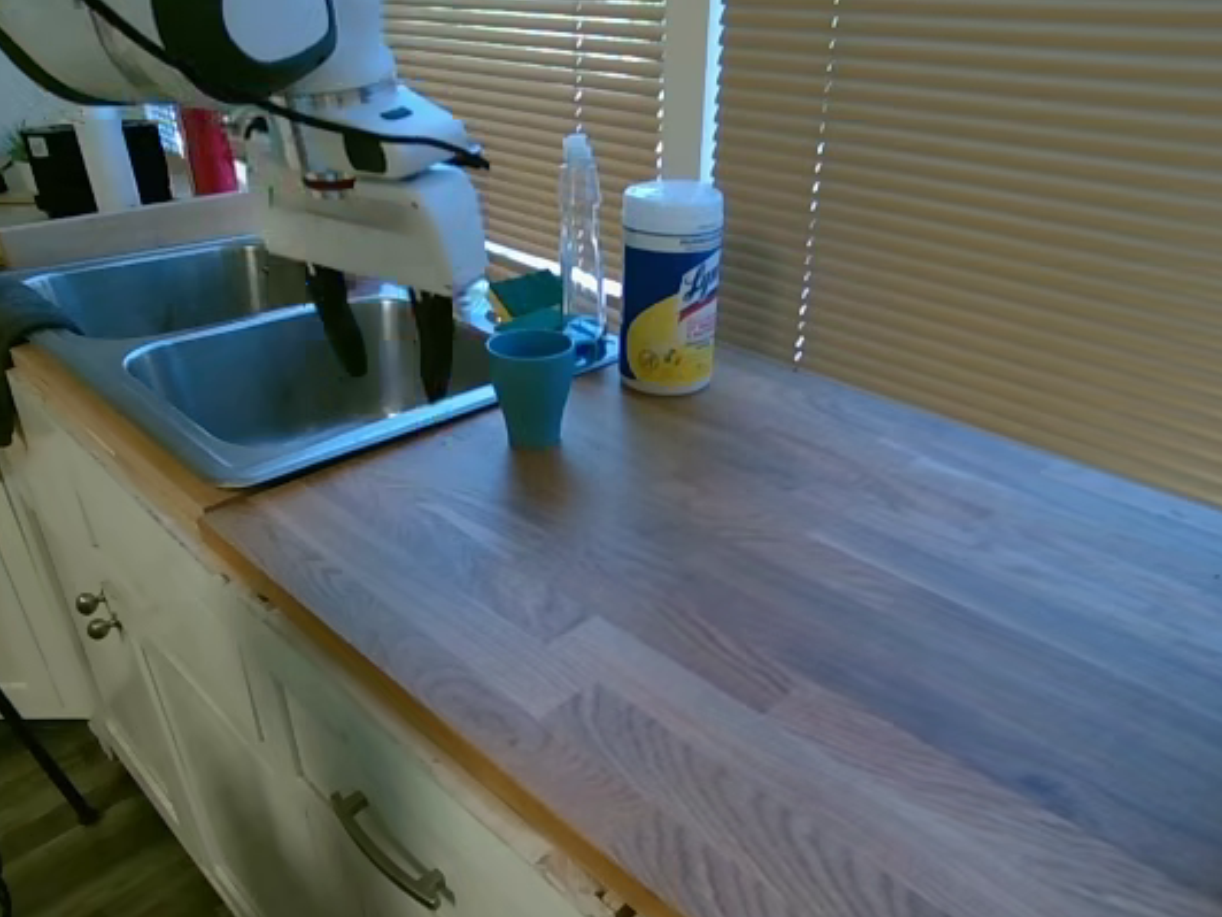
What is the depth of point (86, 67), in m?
0.473
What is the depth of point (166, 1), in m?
0.422
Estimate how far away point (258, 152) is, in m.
0.617
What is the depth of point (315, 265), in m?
0.654
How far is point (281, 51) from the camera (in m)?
0.462
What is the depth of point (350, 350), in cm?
69.5
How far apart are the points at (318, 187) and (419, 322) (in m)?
0.106
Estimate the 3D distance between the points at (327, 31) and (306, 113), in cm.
6.2
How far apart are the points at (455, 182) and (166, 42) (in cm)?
17.3
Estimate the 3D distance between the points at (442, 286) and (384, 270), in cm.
5.2
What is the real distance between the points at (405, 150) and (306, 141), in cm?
7.0
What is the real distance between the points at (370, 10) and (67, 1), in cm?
15.8
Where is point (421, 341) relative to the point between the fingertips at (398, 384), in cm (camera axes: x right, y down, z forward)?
3.0, -2.1, -6.1
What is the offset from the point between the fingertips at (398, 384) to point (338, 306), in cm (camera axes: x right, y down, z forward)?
-4.0, -5.6, -2.0
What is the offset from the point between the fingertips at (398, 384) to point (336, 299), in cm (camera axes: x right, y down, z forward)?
-4.1, -6.0, -2.4
